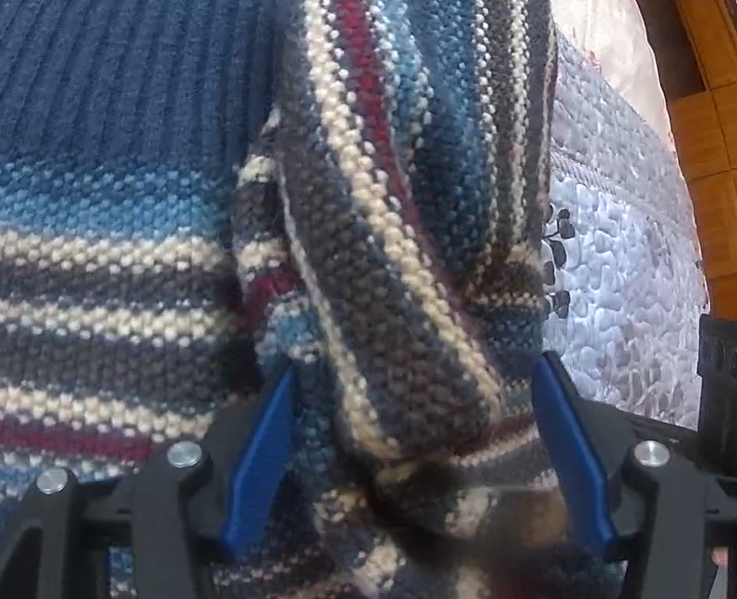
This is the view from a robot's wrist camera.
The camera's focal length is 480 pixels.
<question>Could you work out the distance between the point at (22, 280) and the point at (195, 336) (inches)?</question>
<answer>2.1 in</answer>
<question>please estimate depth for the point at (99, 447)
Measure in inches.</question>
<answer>4.4 in</answer>
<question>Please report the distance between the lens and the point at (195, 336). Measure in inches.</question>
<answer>5.1 in</answer>
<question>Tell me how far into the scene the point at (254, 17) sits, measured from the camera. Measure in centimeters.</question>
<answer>14.7 cm</answer>
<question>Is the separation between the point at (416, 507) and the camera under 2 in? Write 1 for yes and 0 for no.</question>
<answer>0</answer>
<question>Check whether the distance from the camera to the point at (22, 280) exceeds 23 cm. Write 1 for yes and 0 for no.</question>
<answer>0</answer>
